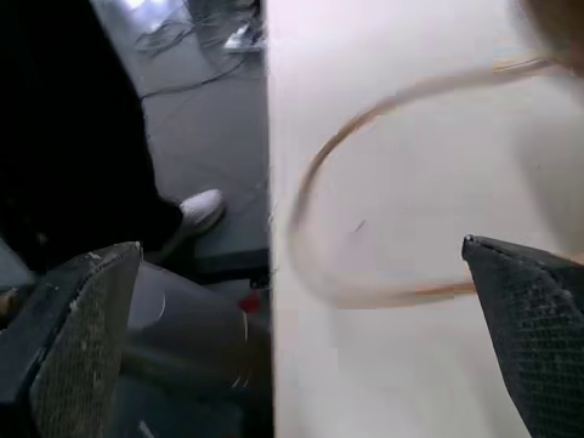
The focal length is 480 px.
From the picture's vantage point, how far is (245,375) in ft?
1.59

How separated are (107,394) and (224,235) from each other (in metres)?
0.94

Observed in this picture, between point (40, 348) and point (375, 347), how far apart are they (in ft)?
0.44

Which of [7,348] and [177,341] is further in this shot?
[177,341]

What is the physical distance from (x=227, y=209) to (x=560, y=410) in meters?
1.00

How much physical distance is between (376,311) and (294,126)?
0.12 meters

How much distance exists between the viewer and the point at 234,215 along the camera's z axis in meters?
1.04

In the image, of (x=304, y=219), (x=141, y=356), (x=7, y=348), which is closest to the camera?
(x=7, y=348)

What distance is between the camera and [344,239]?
0.696 feet

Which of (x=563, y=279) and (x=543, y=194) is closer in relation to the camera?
(x=563, y=279)

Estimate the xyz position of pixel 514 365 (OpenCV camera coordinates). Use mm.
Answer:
(39, 26, 87)

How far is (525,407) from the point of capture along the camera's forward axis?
0.275 feet

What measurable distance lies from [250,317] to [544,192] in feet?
1.15

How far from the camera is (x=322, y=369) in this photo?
177 millimetres

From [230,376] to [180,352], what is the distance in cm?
8.0

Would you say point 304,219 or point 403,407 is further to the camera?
point 304,219

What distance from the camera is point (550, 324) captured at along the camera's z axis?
0.08m

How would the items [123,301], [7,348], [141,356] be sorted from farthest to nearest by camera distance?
[141,356] → [123,301] → [7,348]

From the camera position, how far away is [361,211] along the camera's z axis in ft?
0.72

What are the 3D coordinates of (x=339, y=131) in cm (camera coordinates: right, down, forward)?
(2.4, -4.6, 25.2)

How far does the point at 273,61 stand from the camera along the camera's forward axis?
0.31m

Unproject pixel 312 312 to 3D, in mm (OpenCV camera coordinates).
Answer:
(8, 37, 193)

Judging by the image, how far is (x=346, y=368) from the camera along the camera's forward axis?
17.5cm
